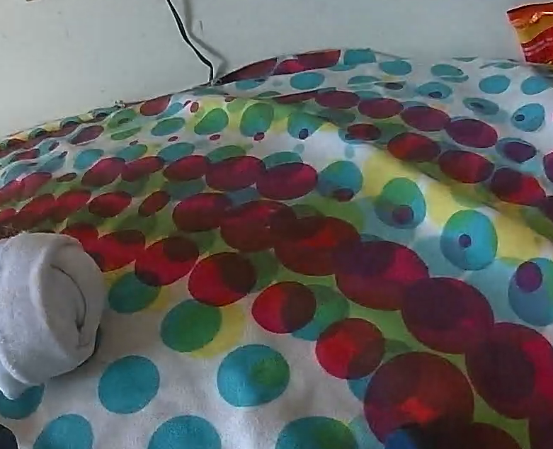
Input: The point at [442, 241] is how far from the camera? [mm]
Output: 166 millimeters
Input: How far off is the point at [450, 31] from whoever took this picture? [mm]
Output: 296 millimeters
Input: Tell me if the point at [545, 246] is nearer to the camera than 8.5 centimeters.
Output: nope
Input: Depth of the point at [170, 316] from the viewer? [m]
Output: 0.161 meters
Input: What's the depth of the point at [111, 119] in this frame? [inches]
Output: 12.6 inches
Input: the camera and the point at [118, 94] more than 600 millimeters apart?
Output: nope
